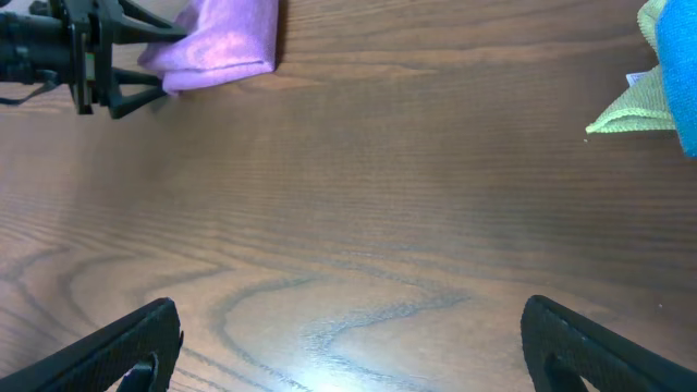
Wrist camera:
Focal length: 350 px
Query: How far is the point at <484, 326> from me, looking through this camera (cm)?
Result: Approx. 22.3 centimeters.
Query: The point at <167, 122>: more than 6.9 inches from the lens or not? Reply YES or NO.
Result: YES.
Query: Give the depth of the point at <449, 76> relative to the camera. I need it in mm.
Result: Approx. 289 millimeters.
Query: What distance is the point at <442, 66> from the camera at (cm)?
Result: Approx. 29.4 centimeters.
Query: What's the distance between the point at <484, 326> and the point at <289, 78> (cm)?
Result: Approx. 27.6 centimeters.
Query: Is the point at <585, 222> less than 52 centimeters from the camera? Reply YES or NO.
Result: YES.
